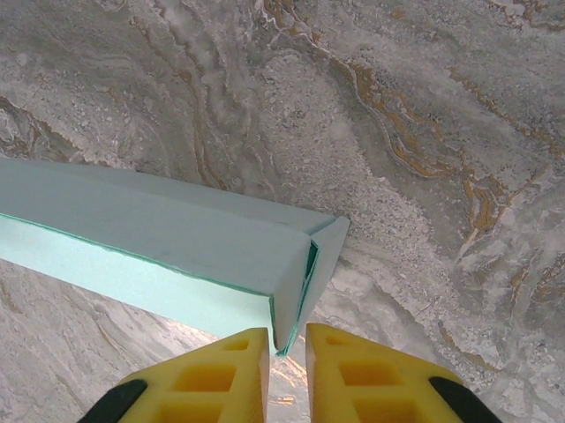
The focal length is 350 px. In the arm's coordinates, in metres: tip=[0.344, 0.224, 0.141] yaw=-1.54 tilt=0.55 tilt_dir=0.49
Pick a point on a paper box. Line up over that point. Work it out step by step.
Paper box: at (218, 262)
Spot straight below the gripper: (339, 276)
Offset right in the image ≈ -0.021 m
Offset up in the image ≈ 0.022 m
Image right, in the arm's axes = (cos(yaw), sin(yaw)) = (cos(-1.54), sin(-1.54)) = (0.031, -1.000)
Image up, in the arm's axes = (-sin(yaw), cos(yaw)) = (1.000, 0.031)
Move = offset right × image right + offset up × image up = -0.021 × (0.031, -1.000) + 0.022 × (1.000, 0.031) = (0.021, 0.022) m
Target = tip + move = (0.344, 0.224) + (0.021, 0.022) = (0.365, 0.246) m
Distance to move = √(0.021² + 0.022²) = 0.030 m
Lined up to begin with (within 0.02 m)? 0.030 ≥ 0.02, so no
